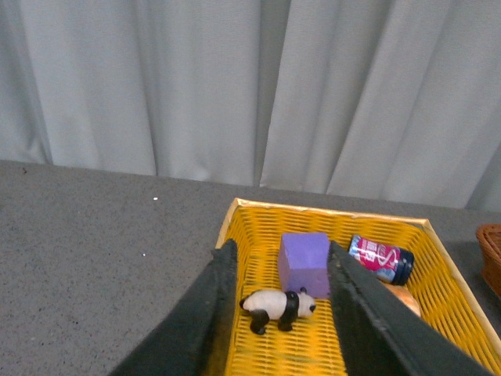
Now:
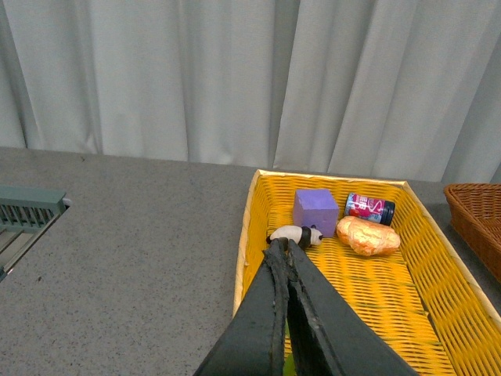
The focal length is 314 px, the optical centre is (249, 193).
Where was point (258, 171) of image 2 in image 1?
[236, 201]
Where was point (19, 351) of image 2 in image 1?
out of view
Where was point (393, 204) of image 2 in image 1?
[411, 254]
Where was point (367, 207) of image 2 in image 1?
[376, 257]
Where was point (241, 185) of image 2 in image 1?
[217, 211]
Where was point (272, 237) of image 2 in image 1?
[245, 306]
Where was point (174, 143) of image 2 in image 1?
[137, 154]
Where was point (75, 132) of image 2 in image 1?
[14, 137]
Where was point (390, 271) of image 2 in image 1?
hidden
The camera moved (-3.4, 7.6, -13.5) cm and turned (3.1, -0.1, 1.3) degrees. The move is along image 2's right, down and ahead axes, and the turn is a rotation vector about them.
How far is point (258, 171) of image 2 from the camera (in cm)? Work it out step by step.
In image 1: (236, 201)
Lens distortion: small
Corrected for the turn = (236, 201) rotated by (-3.1, 0.1, -1.3) degrees = (237, 218)
Shift in y = 218 - 171 = 47 px
Pixels from centre = 218 - 193 = 25 px
Depth = (focal length × move down - pixels from centre × move ahead) / shift = (314 × 7.6 - 25 × (-13.5)) / 47 = (2386.4 - (-337.5)) / 47 = 2723.9 / 47 = 58.0 cm
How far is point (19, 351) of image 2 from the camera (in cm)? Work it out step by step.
In image 1: out of view, so can't triangulate
Estimated depth ≈ 34.3 cm
